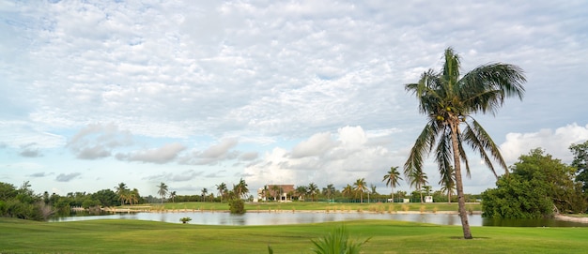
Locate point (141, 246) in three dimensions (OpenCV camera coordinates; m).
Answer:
(-7.63, 5.96, 22.16)

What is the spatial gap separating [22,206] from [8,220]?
2138 cm

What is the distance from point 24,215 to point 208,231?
3797cm

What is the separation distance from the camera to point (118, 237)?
85.9 feet

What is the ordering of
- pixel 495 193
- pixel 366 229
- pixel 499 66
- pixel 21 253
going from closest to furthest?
pixel 21 253 < pixel 499 66 < pixel 366 229 < pixel 495 193

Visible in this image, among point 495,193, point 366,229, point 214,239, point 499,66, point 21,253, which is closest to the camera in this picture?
point 21,253

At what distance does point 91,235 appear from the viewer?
27172mm

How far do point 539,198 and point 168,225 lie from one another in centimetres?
5872

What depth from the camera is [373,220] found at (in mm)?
49719

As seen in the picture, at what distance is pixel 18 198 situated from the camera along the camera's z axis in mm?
69625

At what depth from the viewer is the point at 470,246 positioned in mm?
18672

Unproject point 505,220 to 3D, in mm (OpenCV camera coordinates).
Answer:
(32256, 14304, 67500)

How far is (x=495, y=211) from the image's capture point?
75.4 meters

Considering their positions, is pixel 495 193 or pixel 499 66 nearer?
pixel 499 66

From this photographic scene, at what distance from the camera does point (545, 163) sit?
7769 cm

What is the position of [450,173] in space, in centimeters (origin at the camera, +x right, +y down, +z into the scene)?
(863, 259, 2447)

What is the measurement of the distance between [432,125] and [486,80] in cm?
346

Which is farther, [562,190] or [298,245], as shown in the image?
[562,190]

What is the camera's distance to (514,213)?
7325 cm

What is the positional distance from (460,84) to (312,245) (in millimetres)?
10868

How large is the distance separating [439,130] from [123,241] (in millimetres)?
18079

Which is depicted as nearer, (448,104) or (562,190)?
(448,104)

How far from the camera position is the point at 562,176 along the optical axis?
77625 mm
